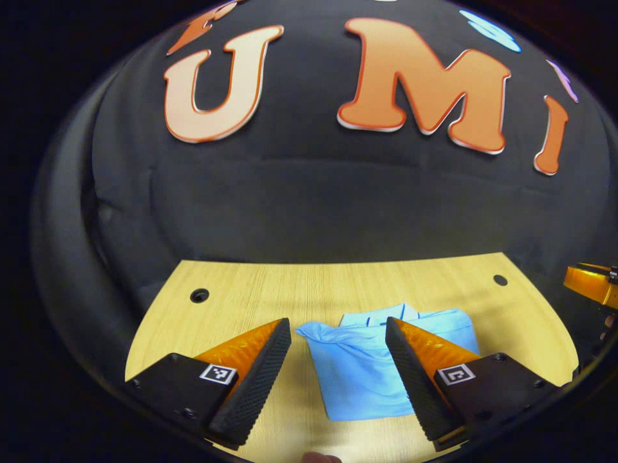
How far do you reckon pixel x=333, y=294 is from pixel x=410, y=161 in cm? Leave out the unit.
39.4
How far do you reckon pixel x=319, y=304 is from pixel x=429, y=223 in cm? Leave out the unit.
36.2
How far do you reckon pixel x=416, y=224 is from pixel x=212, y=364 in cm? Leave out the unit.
52.2
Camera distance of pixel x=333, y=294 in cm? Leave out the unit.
47.6
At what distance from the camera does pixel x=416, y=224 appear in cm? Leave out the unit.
47.2
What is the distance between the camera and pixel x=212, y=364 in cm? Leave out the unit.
8.1
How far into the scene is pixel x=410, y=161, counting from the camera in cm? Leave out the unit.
38.3
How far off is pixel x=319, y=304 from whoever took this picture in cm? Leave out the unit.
45.2
